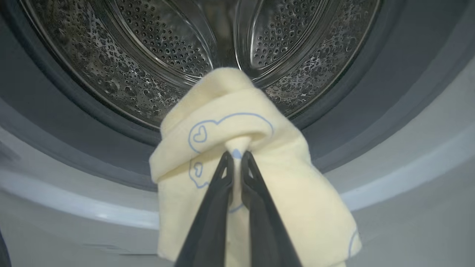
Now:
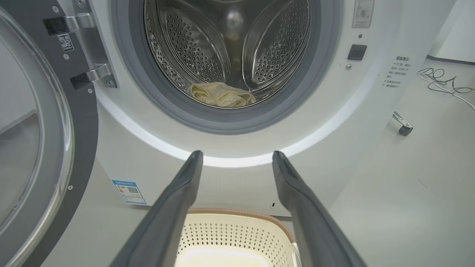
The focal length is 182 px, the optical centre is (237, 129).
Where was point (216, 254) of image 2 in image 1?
out of view
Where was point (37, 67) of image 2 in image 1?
out of view
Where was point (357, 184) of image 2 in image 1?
hidden
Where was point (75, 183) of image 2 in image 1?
out of view
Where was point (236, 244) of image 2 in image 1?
out of view
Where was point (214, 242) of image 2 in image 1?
out of view
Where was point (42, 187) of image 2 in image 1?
out of view
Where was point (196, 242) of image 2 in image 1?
out of view
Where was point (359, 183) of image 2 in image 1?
hidden
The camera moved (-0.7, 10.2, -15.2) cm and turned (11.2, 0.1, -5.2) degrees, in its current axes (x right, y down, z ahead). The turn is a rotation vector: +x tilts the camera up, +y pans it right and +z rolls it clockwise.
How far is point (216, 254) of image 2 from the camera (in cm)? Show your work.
In image 1: out of view, so can't triangulate
Estimated depth: about 45.4 cm
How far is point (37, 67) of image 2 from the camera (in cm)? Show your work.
In image 1: out of view, so can't triangulate
Estimated depth: about 19.1 cm
